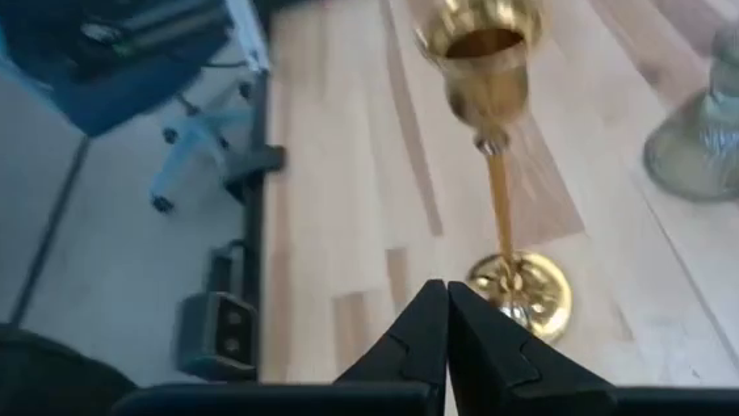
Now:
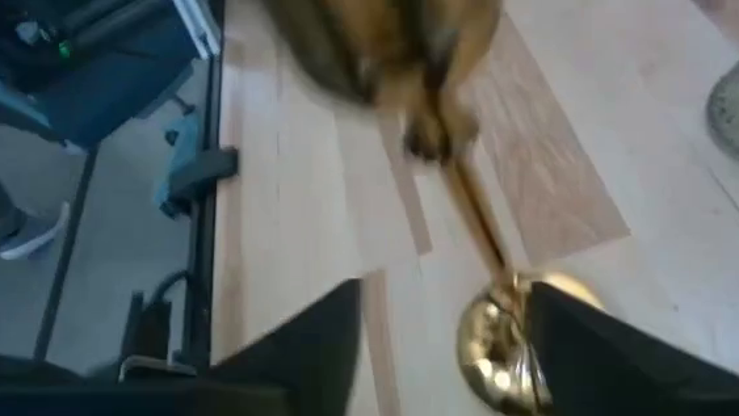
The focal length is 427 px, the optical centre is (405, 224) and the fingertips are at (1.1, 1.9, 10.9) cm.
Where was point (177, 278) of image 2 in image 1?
[235, 245]
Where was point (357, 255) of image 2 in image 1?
[385, 235]
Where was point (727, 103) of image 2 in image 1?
[656, 149]
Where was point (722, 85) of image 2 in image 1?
[654, 137]
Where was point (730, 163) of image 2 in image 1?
[656, 189]
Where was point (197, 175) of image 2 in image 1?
[250, 166]
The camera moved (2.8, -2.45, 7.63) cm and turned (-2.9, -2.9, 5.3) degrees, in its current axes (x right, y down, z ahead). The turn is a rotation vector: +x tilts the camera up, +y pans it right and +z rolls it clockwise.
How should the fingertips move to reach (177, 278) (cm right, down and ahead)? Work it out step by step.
Same point in image 1: (235, 245)
Lens distortion: small
With the camera's turn undone = (235, 245) rotated by (2.9, 2.9, -5.3) degrees = (261, 238)
Parallax in x = 261 - 177 = 84 px
Pixels from centre = 261 - 405 = -144 px
Depth = (focal length * move right - pixels from centre * move ahead) / parallax = (427 * 2.8 - (-144) * 7.63) / 84 = (1195.6 - (-1098.72)) / 84 = 2294.32 / 84 = 27.3 cm
Right of the camera = (x - centre x) * depth / focal length = (177 - 405) * 27.3 / 427 = -14.6 cm
Down from the camera = (y - centre y) * depth / focal length = (278 - 224) * 27.3 / 427 = 3.5 cm
From the fingertips = (right, down, depth) - fingertips = (-14.6, 3.5, 27.3) - (1.1, 1.9, 10.9) = (-15.7, 1.6, 16.4) cm
If I closed now, would that point be between the fingertips? no
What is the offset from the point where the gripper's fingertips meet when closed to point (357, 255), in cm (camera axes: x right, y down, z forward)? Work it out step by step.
Same point in image 1: (385, 235)
Lens distortion: small
With the camera's turn undone = (385, 235) rotated by (2.9, 2.9, -5.3) degrees = (407, 214)
Parallax in x = 407 - 357 = 50 px
Pixels from centre = 407 - 405 = 2 px
Depth = (focal length * move right - pixels from centre * move ahead) / parallax = (427 * 2.8 - 2 * 7.63) / 50 = (1195.6 - 15.26) / 50 = 1180.34 / 50 = 23.6 cm
Right of the camera = (x - centre x) * depth / focal length = (357 - 405) * 23.6 / 427 = -2.7 cm
Down from the camera = (y - centre y) * depth / focal length = (255 - 224) * 23.6 / 427 = 1.7 cm
From the fingertips = (right, down, depth) - fingertips = (-2.7, 1.7, 23.6) - (1.1, 1.9, 10.9) = (-3.8, -0.2, 12.7) cm
If I closed now, would that point be between the fingertips? no
